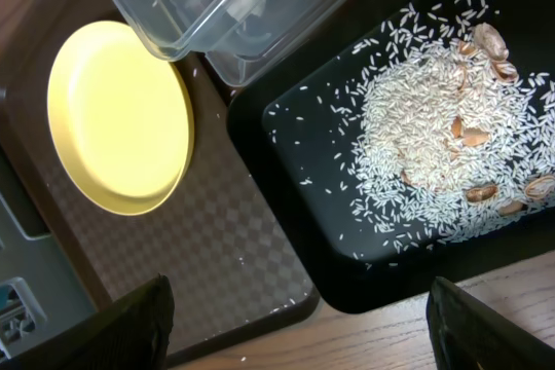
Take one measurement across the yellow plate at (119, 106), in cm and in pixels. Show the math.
Actual size ~ 18.0 cm
Edges: (56, 58), (179, 181)
Size in pixels = sqrt((179 - 56)**2 + (181 - 58)**2) = 174 px
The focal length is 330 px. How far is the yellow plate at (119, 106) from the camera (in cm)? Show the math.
Distance = focal length * actual size / size in pixels = 330 * 18.0 / 174 = 34.1 cm
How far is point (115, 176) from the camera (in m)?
0.358
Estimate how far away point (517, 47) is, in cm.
20.6
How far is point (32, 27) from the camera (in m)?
0.353
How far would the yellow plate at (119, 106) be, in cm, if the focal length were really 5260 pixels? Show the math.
Distance = focal length * actual size / size in pixels = 5260 * 18.0 / 174 = 544.1 cm
